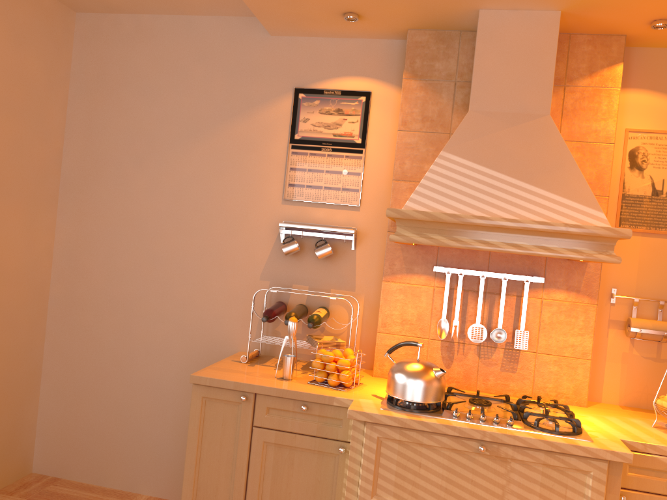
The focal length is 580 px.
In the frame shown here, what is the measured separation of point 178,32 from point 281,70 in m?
0.65

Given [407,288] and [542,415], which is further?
[407,288]

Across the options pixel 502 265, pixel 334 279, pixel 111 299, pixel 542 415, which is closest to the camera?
pixel 542 415

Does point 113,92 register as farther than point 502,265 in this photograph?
Yes

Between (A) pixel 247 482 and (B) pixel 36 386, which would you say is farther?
(B) pixel 36 386

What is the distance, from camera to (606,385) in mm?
2788

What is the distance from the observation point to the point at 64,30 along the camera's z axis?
3.27 meters

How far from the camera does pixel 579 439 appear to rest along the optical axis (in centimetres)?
215

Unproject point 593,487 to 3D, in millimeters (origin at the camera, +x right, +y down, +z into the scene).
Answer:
(941, 860, 2093)

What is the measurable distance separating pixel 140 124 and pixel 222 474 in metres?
1.95

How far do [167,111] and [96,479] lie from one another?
84.2 inches

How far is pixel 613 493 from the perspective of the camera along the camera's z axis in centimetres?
210

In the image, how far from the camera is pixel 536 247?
2221 mm

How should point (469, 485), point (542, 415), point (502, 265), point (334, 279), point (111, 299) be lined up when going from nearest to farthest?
point (469, 485) < point (542, 415) < point (502, 265) < point (334, 279) < point (111, 299)

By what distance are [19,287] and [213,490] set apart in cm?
157

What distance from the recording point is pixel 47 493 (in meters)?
3.16

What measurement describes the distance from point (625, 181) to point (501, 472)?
153cm

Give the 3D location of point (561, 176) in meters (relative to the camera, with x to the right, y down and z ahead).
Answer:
(0.91, -0.30, 2.32)

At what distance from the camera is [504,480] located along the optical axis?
216 centimetres

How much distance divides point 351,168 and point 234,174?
0.65 meters

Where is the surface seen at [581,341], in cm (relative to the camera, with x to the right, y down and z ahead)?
(115, 42, 267)

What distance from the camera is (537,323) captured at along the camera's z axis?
8.88 feet

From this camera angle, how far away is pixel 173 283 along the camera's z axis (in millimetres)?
3225
